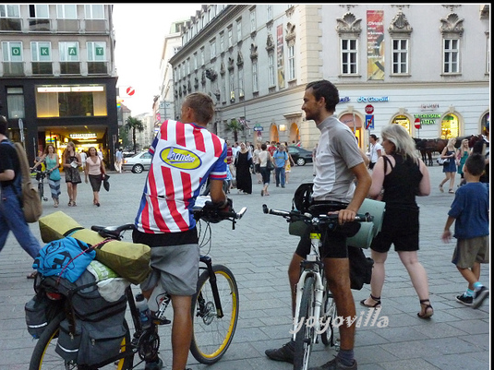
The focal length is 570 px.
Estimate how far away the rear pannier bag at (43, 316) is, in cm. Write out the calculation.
Endpoints: (61, 299), (31, 336)
Physical span: about 25.5 cm
Span in pixels = sqrt((61 - 31)^2 + (336 - 299)^2) = 48 px
Depth = focal length * physical span / span in pixels = 570 * 25.5 / 48 = 302.8 cm
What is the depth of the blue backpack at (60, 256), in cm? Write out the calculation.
Endpoints: (73, 237), (43, 277)
Physical span: about 26.3 cm
Span in pixels = sqrt((73 - 43)^2 + (277 - 237)^2) = 50 px
Depth = focal length * physical span / span in pixels = 570 * 26.3 / 50 = 299.8 cm
